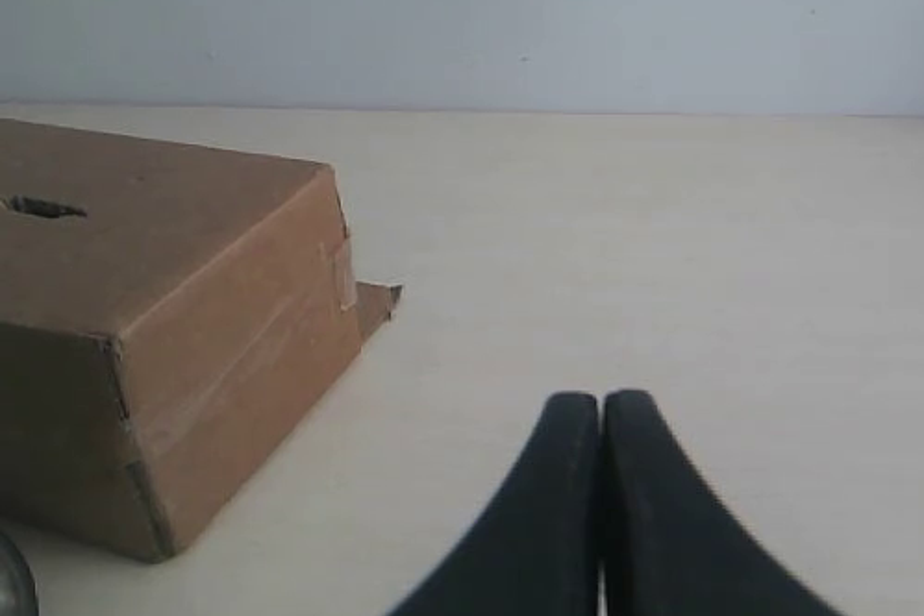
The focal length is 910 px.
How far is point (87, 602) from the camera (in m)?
0.33
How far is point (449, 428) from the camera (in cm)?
40.2
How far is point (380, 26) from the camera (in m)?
0.67
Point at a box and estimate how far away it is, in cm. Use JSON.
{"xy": [174, 335], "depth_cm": 31.6}
